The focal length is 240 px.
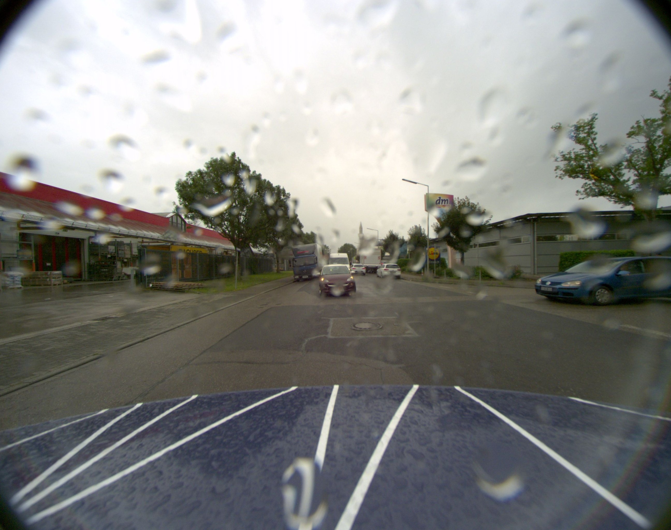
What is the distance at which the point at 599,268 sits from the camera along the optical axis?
8452mm

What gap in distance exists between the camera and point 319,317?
7122 mm

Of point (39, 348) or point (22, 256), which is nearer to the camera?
point (39, 348)

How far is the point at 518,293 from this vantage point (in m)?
10.7

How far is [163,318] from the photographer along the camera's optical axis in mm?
7782

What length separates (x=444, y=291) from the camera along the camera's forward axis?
38.9ft

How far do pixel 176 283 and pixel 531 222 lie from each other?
27.1m

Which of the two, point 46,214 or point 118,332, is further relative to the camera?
point 46,214

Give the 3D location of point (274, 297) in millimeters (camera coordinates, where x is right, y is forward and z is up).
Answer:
(-3300, 12377, -1565)

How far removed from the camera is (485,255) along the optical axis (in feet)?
85.4

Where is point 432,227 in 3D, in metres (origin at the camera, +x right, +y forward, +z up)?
(8.68, 21.34, 3.67)

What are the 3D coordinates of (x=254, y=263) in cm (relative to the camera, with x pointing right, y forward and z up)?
(-1151, 3280, 55)

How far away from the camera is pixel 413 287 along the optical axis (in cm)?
1391

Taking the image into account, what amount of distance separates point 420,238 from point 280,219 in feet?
62.4

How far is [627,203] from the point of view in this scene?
12.0 metres

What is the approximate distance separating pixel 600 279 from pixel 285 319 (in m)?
9.59

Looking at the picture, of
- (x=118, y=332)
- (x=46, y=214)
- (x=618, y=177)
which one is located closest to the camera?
(x=118, y=332)

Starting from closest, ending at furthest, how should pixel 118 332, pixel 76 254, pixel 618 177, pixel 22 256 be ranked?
1. pixel 118 332
2. pixel 618 177
3. pixel 22 256
4. pixel 76 254

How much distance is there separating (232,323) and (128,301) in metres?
6.88

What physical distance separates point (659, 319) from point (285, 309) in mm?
10206

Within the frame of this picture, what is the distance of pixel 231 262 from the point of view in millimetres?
26720

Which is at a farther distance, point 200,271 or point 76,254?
point 76,254

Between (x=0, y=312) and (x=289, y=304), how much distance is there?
9738mm
